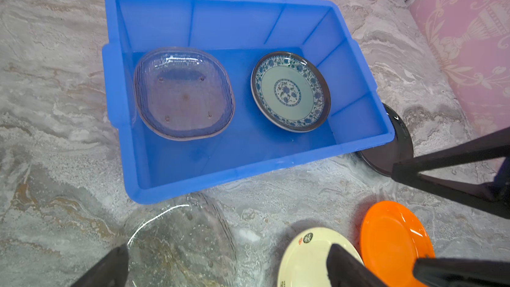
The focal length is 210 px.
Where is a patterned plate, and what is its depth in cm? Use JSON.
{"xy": [288, 83], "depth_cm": 38.2}
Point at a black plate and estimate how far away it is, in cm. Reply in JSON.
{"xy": [381, 156], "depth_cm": 40.2}
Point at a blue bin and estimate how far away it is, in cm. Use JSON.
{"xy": [241, 27], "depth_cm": 34.4}
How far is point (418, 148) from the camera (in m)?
0.45
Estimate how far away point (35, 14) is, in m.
0.31
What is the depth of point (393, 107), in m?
0.47
